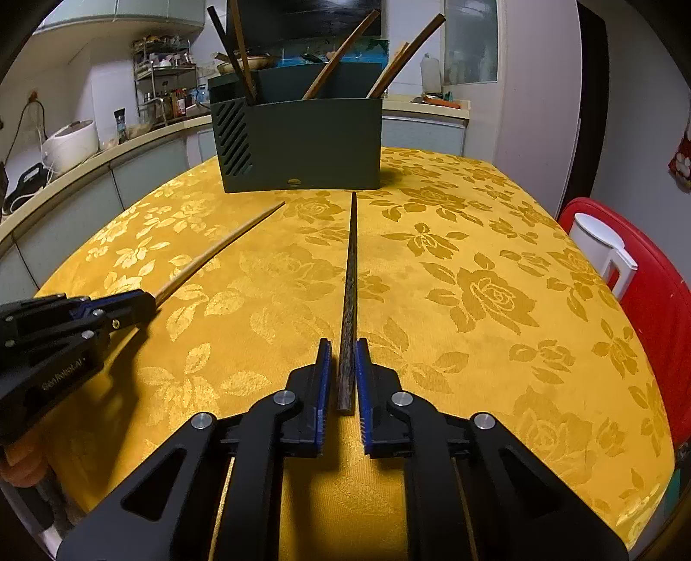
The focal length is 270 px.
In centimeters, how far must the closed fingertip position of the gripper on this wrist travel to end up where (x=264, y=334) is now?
4.7

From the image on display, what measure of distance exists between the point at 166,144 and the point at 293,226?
1039 mm

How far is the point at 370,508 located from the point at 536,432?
0.085 meters

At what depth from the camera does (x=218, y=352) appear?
12.9 cm

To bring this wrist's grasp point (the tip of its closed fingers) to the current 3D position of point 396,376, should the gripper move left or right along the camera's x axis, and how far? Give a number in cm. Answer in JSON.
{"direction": "right", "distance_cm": 1.8}

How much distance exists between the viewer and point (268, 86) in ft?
0.848

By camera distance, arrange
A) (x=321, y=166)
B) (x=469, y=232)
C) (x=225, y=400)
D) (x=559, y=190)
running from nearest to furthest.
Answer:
1. (x=225, y=400)
2. (x=469, y=232)
3. (x=321, y=166)
4. (x=559, y=190)

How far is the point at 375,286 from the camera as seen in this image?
0.171 metres

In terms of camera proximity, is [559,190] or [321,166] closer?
[321,166]

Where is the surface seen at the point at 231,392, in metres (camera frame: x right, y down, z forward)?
(-0.053, 0.052, 0.112)

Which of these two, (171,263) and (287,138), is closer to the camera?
(171,263)

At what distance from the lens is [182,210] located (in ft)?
0.945

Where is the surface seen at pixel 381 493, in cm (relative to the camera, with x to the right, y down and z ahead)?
(1.5, 8.0, 7.8)

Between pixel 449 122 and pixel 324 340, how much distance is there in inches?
39.71

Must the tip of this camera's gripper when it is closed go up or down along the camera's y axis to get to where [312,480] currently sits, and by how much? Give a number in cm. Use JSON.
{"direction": "down", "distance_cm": 4.0}

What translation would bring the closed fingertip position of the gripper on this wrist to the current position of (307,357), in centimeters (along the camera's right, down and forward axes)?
(-1.9, 0.0, 0.0)

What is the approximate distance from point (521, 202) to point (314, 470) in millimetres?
398

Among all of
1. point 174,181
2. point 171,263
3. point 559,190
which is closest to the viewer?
point 171,263

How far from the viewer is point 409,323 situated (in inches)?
5.77

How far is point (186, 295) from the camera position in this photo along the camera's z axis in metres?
0.165

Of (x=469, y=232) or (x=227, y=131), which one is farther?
(x=227, y=131)

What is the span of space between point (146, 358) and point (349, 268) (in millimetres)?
146

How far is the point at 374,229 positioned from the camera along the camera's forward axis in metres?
0.230

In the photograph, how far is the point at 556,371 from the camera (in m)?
0.111

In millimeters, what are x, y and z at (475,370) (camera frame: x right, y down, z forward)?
(68, 45, 120)

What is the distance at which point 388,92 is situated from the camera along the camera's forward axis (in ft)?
3.870

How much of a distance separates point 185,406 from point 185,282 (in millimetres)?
103
